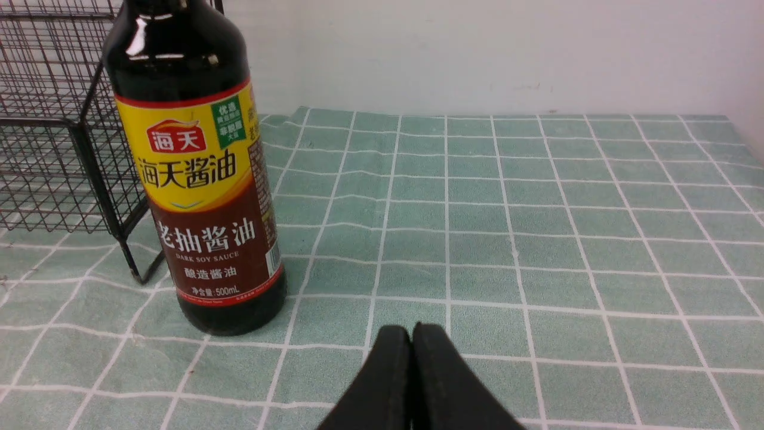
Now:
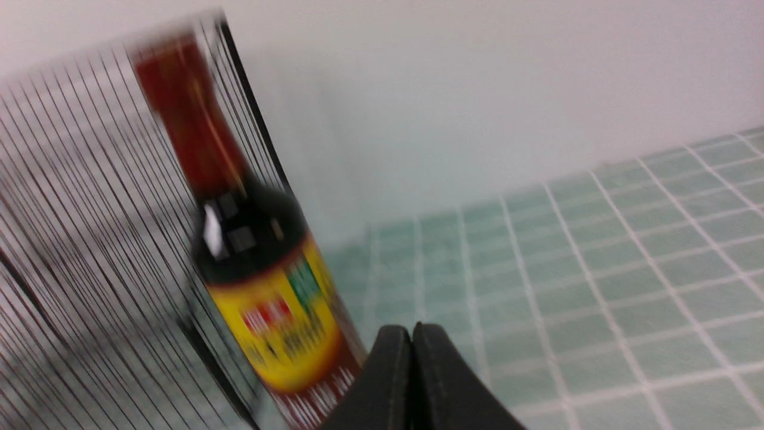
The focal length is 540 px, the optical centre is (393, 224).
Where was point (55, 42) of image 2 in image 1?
out of view
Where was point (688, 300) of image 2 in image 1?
[588, 247]
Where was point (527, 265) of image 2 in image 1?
[451, 180]
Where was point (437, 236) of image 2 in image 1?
[372, 132]
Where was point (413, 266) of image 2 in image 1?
[340, 152]
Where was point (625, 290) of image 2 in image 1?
[535, 224]
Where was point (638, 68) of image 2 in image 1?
[618, 24]
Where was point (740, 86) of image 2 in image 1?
[700, 74]
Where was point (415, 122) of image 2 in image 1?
[386, 3]
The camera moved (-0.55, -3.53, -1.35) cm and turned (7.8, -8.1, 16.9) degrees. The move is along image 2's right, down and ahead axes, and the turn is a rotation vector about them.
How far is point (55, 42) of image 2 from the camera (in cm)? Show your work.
Match in image 1: out of view, so can't triangulate
Depth ≈ 52.1 cm
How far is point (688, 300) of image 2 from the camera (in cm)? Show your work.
Match in image 1: (588, 247)
Lens distortion: small
With the camera's turn undone = (588, 247) rotated by (-7.8, 8.1, -16.9) degrees = (690, 250)
Parallax in y = 250 − 300 = -50 px
Pixels from centre = 250 − 224 = 26 px
Depth = (focal length × move down − pixels from centre × move ahead) / parallax = (540 × (-3.53) − 26 × (-1.35)) / (-50) = (-1906.2 − (-35.1)) / (-50) = -1871.1 / (-50) = 37.4 cm
